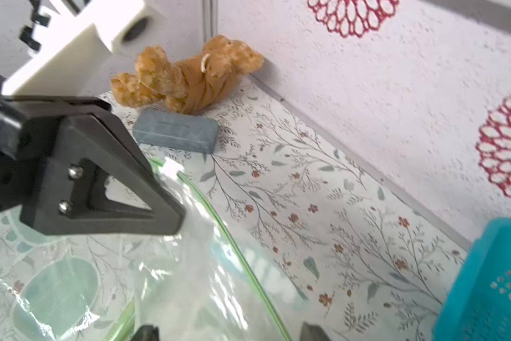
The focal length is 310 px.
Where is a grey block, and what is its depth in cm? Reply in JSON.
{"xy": [167, 129], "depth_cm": 60.2}
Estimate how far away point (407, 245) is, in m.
0.49
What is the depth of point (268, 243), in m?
0.49
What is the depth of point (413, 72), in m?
0.49
